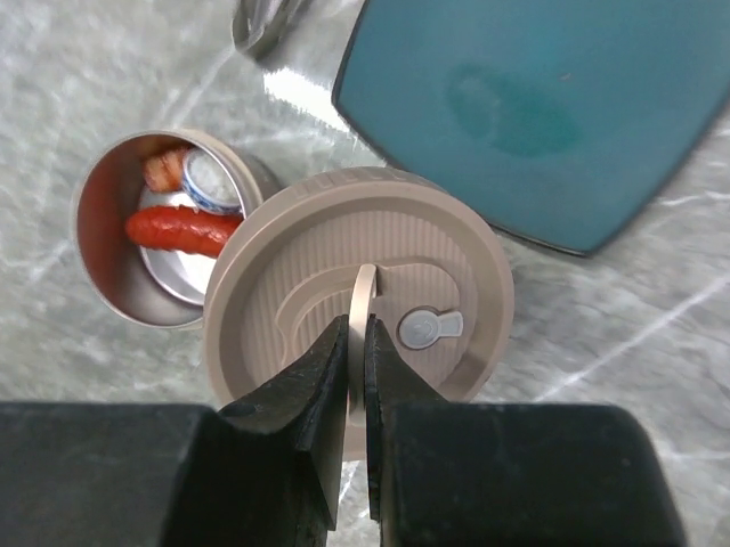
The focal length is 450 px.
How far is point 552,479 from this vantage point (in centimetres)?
3.0

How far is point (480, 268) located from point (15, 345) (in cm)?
36.7

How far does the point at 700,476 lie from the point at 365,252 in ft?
0.809

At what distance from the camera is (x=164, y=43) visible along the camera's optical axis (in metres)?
0.291

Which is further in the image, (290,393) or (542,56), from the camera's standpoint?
(542,56)

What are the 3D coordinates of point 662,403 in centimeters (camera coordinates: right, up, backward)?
(16.5, -7.6, -25.4)

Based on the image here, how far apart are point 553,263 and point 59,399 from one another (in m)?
0.367

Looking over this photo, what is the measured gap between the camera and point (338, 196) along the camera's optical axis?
14.4cm

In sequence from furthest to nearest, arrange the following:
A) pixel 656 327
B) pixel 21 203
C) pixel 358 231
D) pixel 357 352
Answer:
pixel 21 203 → pixel 656 327 → pixel 358 231 → pixel 357 352

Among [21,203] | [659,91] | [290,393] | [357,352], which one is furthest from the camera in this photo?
[21,203]

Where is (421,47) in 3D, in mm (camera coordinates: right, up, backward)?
(26, 123, -245)

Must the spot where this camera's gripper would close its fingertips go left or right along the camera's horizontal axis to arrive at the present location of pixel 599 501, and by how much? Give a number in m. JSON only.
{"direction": "right", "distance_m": 0.020}

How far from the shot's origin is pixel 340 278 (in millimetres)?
157

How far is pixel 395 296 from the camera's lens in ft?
0.527

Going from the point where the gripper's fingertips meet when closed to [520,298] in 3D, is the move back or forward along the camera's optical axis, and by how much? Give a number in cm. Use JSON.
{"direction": "forward", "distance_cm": 11.4}

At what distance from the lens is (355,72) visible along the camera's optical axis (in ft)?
0.816

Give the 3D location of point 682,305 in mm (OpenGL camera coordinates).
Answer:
(172, -19, -246)

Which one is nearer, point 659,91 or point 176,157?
point 659,91

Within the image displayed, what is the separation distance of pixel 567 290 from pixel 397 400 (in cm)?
20.9

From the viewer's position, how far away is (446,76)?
0.245 m

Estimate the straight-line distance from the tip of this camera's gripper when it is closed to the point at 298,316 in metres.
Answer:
0.024

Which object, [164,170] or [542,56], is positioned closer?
[542,56]

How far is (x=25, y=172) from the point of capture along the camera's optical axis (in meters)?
0.323

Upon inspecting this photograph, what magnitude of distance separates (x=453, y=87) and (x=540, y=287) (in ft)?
0.406

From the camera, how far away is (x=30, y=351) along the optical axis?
33.9cm

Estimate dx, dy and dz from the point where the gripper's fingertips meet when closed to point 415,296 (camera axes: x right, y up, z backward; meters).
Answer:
(0.020, 0.009, -0.013)

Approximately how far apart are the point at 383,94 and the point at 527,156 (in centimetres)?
8.6
